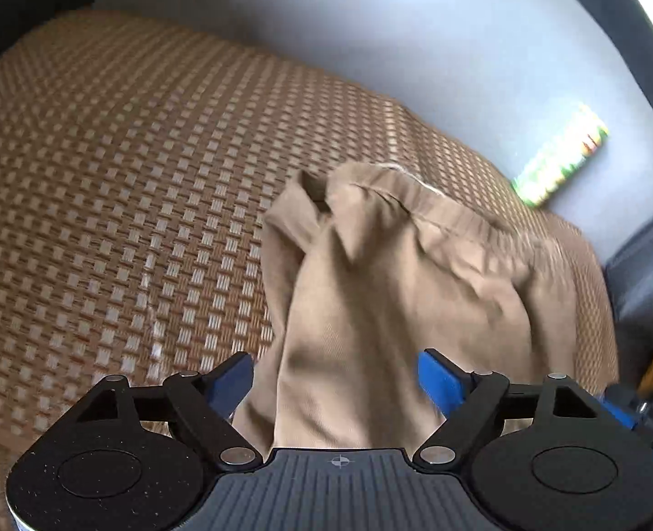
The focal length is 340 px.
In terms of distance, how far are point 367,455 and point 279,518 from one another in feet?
0.077

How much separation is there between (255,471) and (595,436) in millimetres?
73

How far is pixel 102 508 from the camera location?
37 mm

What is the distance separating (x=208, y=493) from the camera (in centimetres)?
4.7

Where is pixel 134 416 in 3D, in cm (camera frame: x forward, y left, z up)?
(6.5, 4.6, -3.5)

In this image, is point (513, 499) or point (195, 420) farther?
point (195, 420)

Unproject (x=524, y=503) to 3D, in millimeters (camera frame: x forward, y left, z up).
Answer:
(39, -34, -40)

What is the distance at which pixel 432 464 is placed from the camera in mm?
54

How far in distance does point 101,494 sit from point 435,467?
0.063 meters

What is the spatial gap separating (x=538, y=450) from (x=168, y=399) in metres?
0.090

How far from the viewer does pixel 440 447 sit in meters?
0.059

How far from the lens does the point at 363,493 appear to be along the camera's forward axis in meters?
0.048

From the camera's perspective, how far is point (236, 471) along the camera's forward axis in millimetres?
54

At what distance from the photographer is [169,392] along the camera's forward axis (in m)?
0.081

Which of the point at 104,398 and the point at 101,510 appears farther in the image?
the point at 104,398

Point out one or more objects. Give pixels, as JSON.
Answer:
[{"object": "woven mat", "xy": [97, 185]}, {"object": "tan garment", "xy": [397, 294]}]

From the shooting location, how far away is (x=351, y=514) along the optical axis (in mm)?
43
